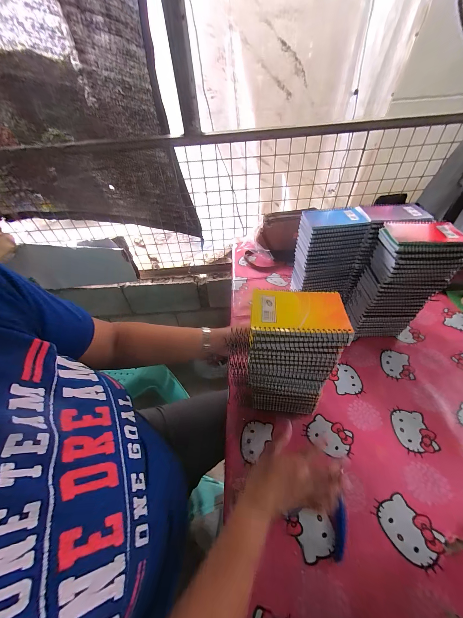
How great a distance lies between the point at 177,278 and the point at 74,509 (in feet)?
3.446

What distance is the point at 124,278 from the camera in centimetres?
111.0

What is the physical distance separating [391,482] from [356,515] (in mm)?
88

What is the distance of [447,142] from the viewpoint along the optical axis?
80.7cm

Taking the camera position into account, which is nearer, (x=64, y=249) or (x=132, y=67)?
(x=132, y=67)

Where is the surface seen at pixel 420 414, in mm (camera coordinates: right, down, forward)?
(403, 225, 468)

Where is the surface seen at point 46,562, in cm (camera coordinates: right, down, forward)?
(-13.4, 18.2, 15.8)

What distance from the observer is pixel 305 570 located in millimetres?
331

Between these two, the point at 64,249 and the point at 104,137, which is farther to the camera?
the point at 64,249

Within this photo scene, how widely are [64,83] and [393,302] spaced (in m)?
1.153

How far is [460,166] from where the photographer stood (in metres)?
0.823

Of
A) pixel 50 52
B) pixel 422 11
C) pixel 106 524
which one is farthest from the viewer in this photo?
pixel 422 11

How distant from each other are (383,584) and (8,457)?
1.661 feet

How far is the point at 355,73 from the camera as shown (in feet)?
4.288

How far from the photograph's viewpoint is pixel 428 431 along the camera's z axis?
445 mm

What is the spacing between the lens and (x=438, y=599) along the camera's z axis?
0.301 meters

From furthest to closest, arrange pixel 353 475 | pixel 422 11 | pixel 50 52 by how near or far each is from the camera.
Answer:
1. pixel 422 11
2. pixel 50 52
3. pixel 353 475

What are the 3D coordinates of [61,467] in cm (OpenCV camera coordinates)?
(-15.3, 14.2, 19.6)

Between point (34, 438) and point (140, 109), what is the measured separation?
1.022 m

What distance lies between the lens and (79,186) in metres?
0.864

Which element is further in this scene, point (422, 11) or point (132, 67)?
point (422, 11)

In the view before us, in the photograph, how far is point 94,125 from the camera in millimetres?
747

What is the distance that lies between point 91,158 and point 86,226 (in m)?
0.282
